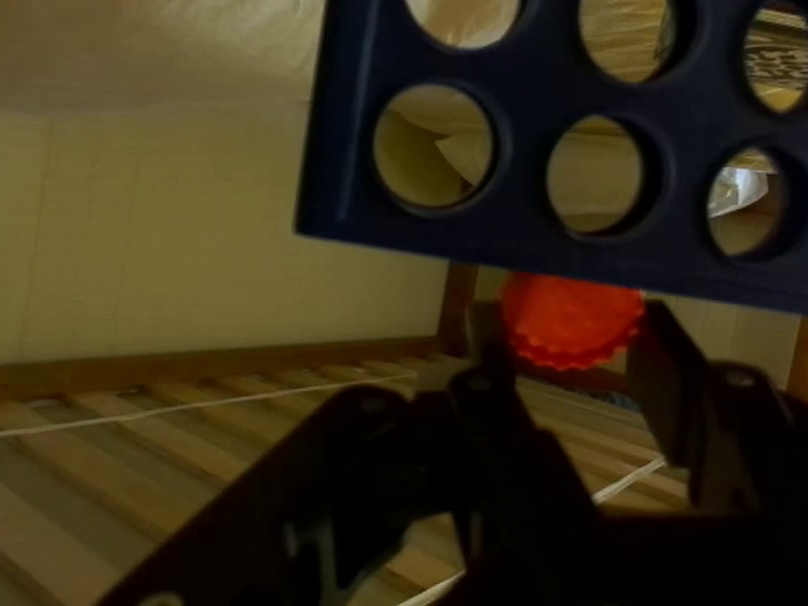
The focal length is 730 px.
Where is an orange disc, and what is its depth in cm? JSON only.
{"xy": [570, 319], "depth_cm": 15.6}
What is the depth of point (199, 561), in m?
0.09
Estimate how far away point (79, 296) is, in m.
1.32
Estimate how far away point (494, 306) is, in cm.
15.8
